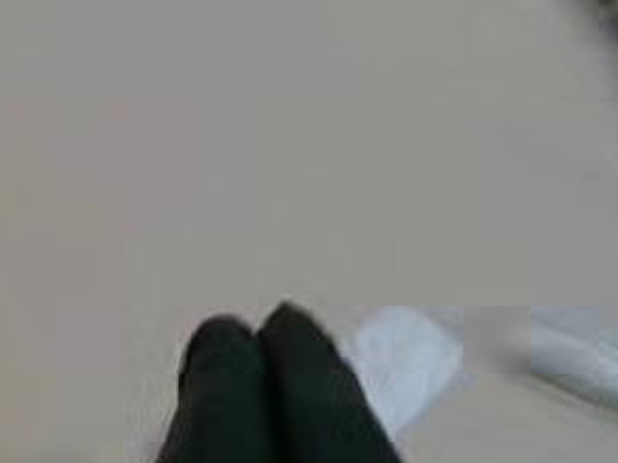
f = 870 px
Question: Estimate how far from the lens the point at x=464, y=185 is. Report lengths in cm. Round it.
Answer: 41 cm.

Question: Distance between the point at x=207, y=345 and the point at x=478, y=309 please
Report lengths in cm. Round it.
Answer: 29 cm.

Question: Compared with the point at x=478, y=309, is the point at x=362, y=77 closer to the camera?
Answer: No.

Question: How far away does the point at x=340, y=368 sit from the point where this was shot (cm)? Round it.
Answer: 9 cm.

